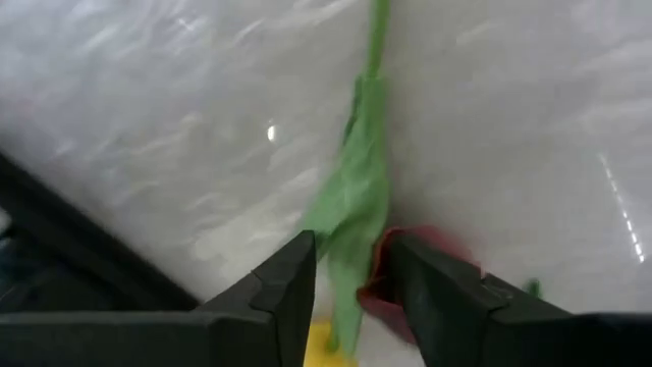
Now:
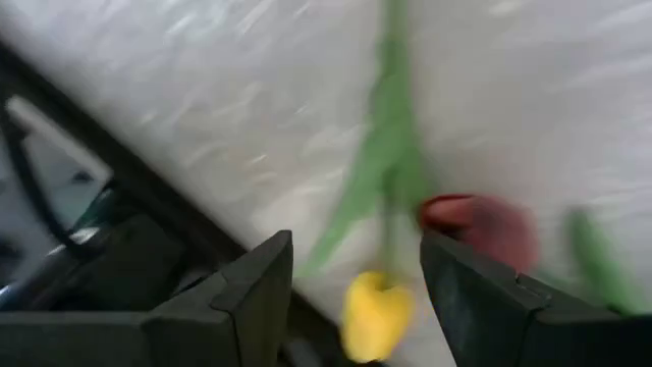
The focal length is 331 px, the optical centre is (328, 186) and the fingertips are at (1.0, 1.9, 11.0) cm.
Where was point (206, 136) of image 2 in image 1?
[137, 171]
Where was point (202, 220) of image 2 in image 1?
[136, 267]
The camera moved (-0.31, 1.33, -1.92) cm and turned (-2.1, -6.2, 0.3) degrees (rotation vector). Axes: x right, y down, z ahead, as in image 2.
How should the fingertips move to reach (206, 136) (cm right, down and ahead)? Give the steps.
Match in image 1: (137, 171)
Lens distortion: small
Without the rotation = (137, 171) rotated by (2.1, 6.2, -0.3) degrees = (182, 161)
Disparity in y = 161 - 136 = 25 px
Pixels from centre = 161 - 186 = -25 px
Depth = (focal length * move down - pixels from centre * move ahead) / disparity = (331 * 1.33 - (-25) * (-1.92)) / 25 = (440.23 - 48) / 25 = 392.23 / 25 = 15.7 cm
Right of the camera = (x - centre x) * depth / focal length = (206 - 328) * 15.7 / 331 = -5.8 cm
Down from the camera = (y - centre y) * depth / focal length = (136 - 186) * 15.7 / 331 = -2.4 cm
Offset = (right, down, depth) - fingertips = (-5.8, -2.4, 15.7) - (1.0, 1.9, 11.0) = (-6.8, -4.3, 4.7) cm
Between the fingers? no
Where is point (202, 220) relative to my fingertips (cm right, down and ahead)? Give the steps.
Match in image 1: (136, 267)
Lens distortion: small
Without the rotation = (136, 267) rotated by (2.1, 6.2, -0.3) degrees = (183, 251)
Disparity in y = 251 - 220 = 31 px
Pixels from centre = 251 - 186 = 65 px
Depth = (focal length * move down - pixels from centre * move ahead) / disparity = (331 * 1.33 - 65 * (-1.92)) / 31 = (440.23 - (-124.8)) / 31 = 565.03 / 31 = 18.2 cm
Right of the camera = (x - centre x) * depth / focal length = (202 - 328) * 18.2 / 331 = -6.9 cm
Down from the camera = (y - centre y) * depth / focal length = (220 - 186) * 18.2 / 331 = 1.9 cm
Offset = (right, down, depth) - fingertips = (-6.9, 1.9, 18.2) - (1.0, 1.9, 11.0) = (-7.9, 0.0, 7.2) cm
Between the fingers? no
